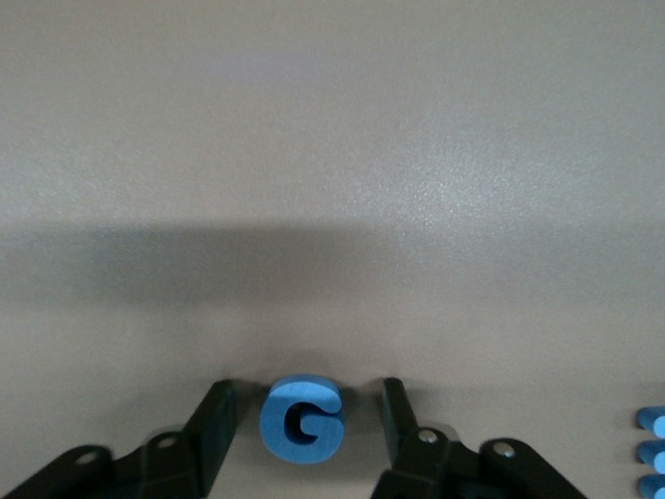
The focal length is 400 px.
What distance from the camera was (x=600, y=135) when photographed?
0.146m

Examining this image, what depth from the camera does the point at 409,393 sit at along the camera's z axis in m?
0.153

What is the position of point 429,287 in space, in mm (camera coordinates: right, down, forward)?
(35, 13, 150)

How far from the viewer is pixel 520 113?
145 millimetres

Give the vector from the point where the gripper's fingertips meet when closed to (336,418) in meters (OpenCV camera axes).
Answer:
(0.011, 0.001, -0.017)

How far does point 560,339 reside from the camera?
15.1 cm

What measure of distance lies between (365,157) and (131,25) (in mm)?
95

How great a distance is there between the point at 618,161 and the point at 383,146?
0.285ft

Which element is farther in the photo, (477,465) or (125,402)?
(125,402)

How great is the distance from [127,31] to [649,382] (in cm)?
23.4

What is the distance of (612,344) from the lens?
152 mm

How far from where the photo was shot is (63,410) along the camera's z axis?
0.499 ft

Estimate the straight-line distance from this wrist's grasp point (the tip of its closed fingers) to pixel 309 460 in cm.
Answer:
2.4

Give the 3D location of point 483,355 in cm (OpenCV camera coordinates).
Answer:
(5.6, 3.9, 15.2)

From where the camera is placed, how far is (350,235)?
0.148 metres

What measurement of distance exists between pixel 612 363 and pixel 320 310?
113mm

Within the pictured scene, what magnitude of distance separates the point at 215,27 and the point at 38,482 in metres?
0.145

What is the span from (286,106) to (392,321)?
8.8 cm

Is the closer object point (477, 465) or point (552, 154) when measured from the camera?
point (477, 465)

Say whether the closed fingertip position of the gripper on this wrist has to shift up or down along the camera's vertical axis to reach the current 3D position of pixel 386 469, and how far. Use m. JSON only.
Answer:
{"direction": "down", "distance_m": 0.025}

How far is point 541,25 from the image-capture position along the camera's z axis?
0.142 m

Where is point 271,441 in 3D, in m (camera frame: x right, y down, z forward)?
(-0.023, 0.070, 0.147)

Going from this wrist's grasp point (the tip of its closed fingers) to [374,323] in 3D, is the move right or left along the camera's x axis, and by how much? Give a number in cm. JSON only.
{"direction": "right", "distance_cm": 2.6}

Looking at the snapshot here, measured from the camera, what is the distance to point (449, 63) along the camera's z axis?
14.3cm
